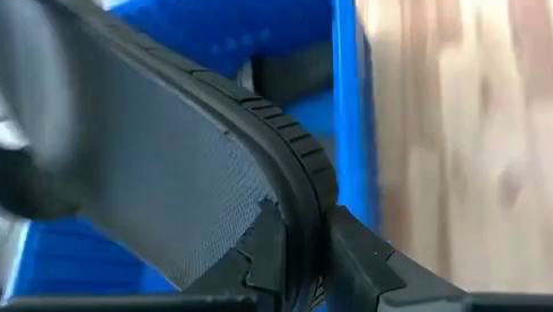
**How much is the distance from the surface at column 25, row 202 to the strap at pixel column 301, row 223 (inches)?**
6 in

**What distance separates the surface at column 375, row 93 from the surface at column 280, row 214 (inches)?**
19 in

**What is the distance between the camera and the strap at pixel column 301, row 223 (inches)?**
4 in

